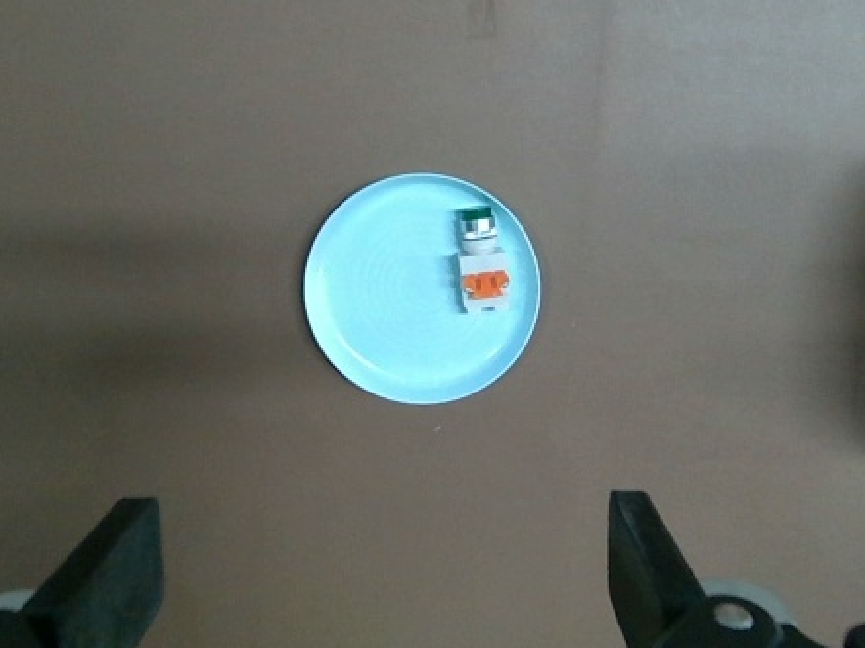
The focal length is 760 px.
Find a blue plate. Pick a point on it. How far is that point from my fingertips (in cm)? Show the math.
Where the fingertips would meet: at (389, 512), depth ≈ 16.4 cm
Blue plate: at (388, 320), depth ≈ 61.2 cm
Ahead = object depth - fingertip depth = 61.2 - 16.4 = 44.8 cm
Right of the fingertips ≈ -2.9 cm
Down from the fingertips ≈ 1.4 cm
Total distance = √(ahead² + right² + down²) = √(44.8² + (-2.9)² + 1.4²) = 44.9 cm
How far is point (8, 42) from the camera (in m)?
0.58
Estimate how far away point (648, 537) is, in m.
0.13
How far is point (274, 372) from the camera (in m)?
0.62
